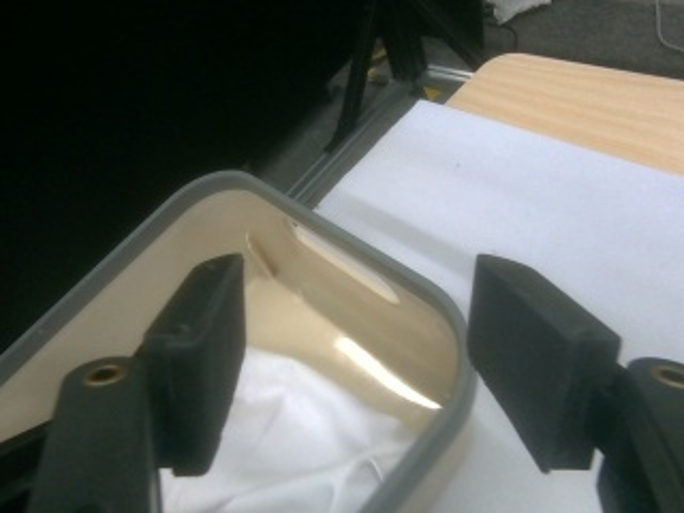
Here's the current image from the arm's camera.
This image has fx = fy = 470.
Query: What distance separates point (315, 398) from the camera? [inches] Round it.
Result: 10
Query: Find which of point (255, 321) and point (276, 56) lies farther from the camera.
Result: point (276, 56)
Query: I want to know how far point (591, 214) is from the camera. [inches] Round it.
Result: 11
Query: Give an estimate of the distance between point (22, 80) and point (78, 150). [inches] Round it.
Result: 7
